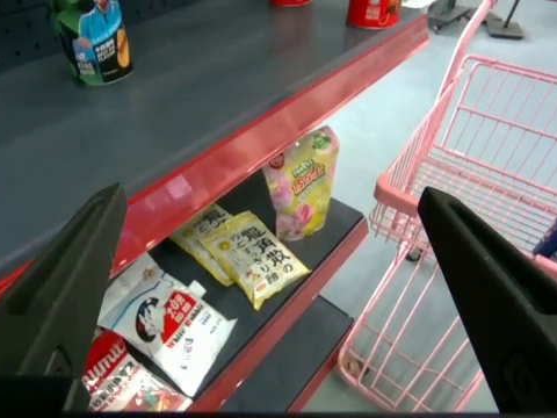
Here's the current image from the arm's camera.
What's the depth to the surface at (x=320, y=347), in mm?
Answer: I'd estimate 986 millimetres.
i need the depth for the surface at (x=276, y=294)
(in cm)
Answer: About 66.9 centimetres.
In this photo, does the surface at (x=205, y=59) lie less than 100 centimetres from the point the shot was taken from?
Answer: Yes
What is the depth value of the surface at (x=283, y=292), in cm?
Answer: Roughly 67.2 centimetres.
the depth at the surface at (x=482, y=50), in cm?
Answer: Estimated at 273.7 centimetres.
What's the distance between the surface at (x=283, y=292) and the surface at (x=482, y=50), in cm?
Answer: roughly 276.6 centimetres
